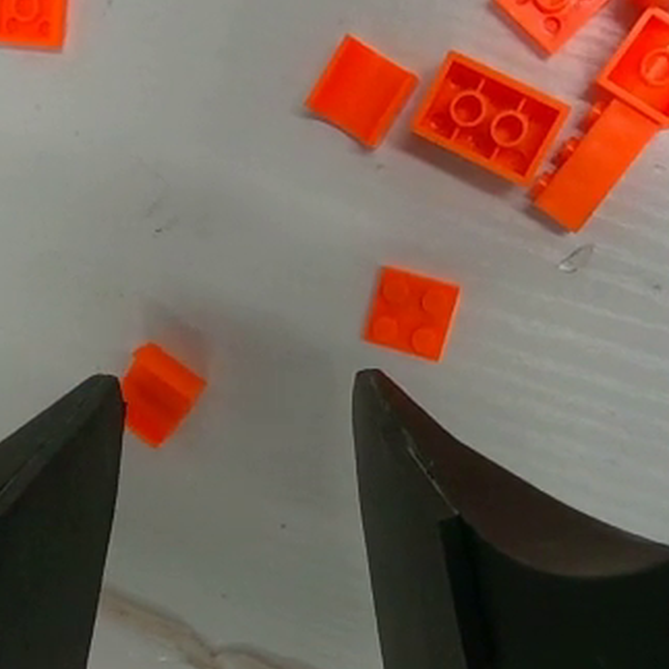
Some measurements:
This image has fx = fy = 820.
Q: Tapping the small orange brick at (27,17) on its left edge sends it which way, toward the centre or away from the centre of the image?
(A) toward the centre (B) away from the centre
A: A
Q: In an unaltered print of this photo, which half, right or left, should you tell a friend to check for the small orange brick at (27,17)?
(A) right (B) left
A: B
